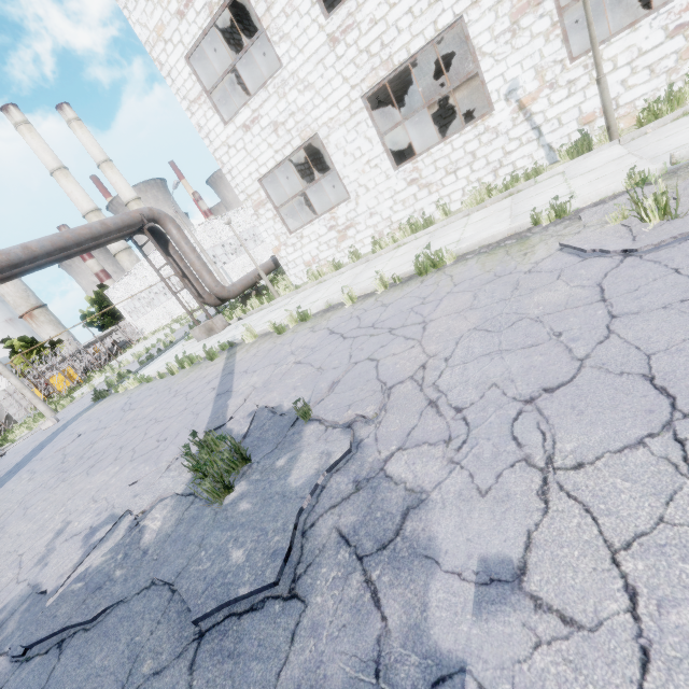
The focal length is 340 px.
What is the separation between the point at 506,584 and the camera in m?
1.60

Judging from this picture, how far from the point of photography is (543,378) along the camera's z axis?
8.50 feet

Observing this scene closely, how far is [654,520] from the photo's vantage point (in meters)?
1.52

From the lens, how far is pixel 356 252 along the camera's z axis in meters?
11.4

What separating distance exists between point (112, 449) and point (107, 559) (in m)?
4.53

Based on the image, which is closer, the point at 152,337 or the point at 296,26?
the point at 296,26

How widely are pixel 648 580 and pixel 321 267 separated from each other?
11.8m

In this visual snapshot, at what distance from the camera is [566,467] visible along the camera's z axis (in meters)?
1.92

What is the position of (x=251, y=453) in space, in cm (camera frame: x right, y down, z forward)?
(-107, 125, 395)

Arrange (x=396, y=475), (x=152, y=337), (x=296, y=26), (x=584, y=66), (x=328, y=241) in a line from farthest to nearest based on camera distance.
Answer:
1. (x=152, y=337)
2. (x=328, y=241)
3. (x=296, y=26)
4. (x=584, y=66)
5. (x=396, y=475)

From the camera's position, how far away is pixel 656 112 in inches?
260

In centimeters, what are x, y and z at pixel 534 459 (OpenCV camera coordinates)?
(114, 69, 207)

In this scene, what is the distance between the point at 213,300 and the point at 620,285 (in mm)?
15022

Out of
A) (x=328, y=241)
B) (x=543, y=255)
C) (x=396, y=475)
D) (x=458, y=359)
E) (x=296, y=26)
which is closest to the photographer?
(x=396, y=475)

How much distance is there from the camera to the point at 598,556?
59.7 inches

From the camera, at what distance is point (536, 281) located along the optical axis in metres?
3.92

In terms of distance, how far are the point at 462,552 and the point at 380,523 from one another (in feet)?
1.89

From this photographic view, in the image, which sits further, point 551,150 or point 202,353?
point 202,353

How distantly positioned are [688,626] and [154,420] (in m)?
8.31

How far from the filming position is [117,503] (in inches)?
182

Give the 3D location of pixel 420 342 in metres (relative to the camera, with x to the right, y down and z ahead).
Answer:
(0.91, -0.02, 4.12)

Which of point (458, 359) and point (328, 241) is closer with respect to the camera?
point (458, 359)

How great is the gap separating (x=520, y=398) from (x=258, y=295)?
48.4ft
